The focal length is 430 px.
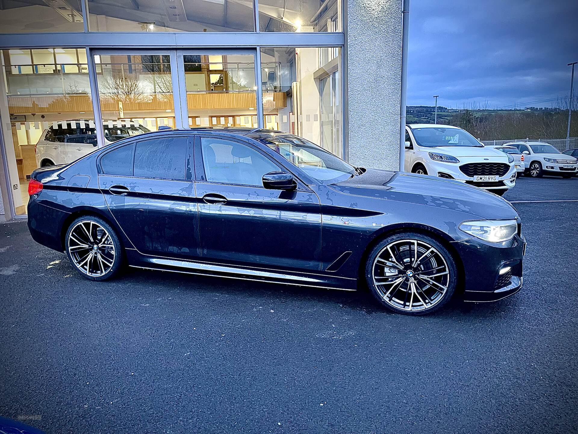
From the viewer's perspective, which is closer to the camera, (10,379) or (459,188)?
(10,379)

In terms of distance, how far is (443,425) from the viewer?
229cm

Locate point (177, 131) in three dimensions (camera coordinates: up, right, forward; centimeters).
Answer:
(88, -114, 437)

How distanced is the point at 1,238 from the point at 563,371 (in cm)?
733

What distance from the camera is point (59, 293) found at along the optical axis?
430cm

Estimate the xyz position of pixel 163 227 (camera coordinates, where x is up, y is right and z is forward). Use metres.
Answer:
(-0.11, -1.23, 4.20)

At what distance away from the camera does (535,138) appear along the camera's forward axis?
47406 millimetres

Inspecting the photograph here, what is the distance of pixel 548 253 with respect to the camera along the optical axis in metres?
5.32

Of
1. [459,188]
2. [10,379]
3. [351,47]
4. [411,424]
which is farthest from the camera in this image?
[351,47]

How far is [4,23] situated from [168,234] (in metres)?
6.16

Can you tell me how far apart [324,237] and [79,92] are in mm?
6432

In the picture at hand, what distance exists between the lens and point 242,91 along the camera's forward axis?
26.7 ft

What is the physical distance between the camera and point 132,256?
4.43 m

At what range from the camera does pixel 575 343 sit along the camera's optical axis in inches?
122

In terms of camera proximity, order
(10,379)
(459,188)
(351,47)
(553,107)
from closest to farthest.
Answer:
(10,379), (459,188), (351,47), (553,107)

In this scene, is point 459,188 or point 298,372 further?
point 459,188

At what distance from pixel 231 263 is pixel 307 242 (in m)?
0.81

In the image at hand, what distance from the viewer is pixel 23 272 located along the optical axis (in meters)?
4.99

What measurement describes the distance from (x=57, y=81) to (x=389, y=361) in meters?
7.81

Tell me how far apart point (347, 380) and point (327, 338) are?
0.58 meters

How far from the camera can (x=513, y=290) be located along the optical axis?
3.53m

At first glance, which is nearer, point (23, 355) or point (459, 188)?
point (23, 355)

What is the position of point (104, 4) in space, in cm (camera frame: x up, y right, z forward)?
(375, -326, 753)
